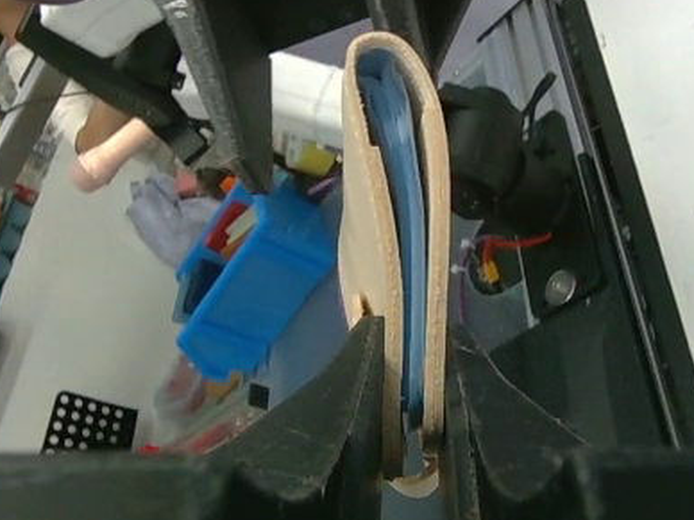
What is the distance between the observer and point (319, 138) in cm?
53.9

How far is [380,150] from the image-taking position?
131 millimetres

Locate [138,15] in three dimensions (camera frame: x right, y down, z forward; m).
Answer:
(-0.131, -0.155, 0.457)

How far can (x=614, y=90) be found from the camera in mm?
587

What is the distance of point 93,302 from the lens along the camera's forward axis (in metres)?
2.62

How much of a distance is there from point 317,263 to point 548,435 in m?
0.79

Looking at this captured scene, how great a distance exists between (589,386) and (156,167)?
259.9cm

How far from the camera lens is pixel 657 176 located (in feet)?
1.68

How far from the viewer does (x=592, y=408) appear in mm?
484

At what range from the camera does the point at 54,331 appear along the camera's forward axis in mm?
2483

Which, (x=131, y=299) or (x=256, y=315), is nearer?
(x=256, y=315)

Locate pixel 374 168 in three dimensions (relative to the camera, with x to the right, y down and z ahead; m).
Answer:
(0.005, -0.017, 0.128)

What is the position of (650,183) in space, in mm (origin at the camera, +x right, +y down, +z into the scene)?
(232, -59, 516)

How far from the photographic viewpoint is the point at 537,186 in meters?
0.55

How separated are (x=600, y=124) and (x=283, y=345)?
50.2 centimetres

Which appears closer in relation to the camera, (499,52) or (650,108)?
(650,108)

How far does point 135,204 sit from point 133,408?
85.7 centimetres

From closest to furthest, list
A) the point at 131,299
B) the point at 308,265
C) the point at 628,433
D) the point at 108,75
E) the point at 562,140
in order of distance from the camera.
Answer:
1. the point at 628,433
2. the point at 108,75
3. the point at 562,140
4. the point at 308,265
5. the point at 131,299

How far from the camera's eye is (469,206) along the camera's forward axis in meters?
0.54

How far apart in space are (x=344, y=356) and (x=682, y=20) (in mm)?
555

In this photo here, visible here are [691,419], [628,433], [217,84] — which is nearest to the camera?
[217,84]

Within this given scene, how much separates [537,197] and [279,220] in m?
0.37

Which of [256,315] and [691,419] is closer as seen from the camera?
[691,419]
